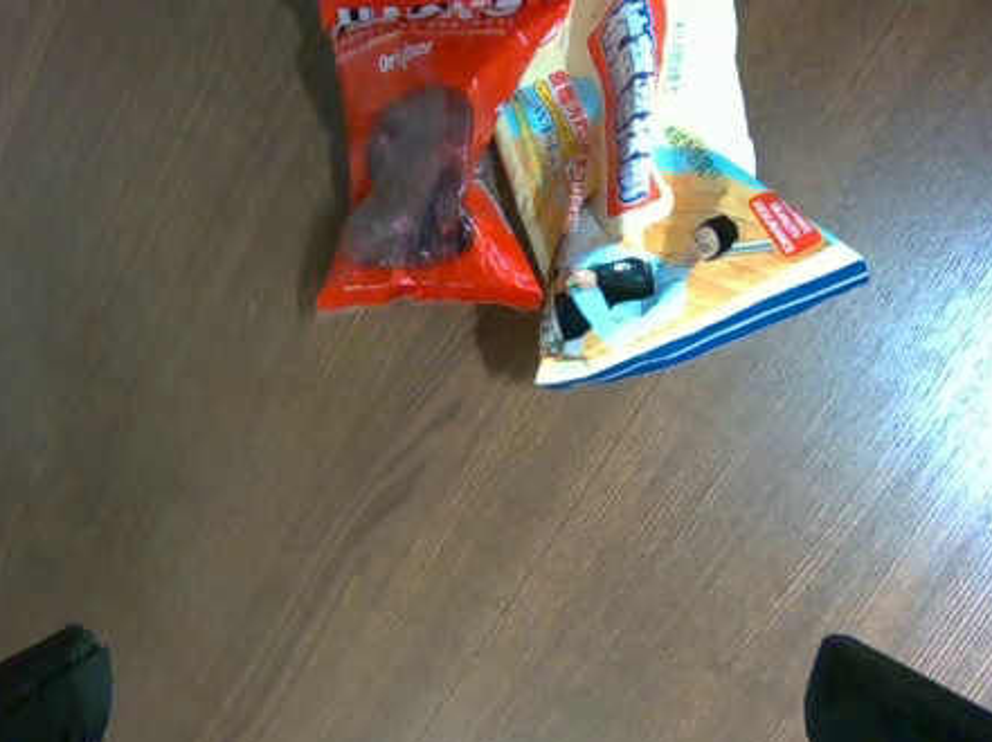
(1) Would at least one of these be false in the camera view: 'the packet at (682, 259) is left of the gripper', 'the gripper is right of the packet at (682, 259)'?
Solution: Yes
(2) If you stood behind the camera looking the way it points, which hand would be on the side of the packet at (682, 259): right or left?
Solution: Right
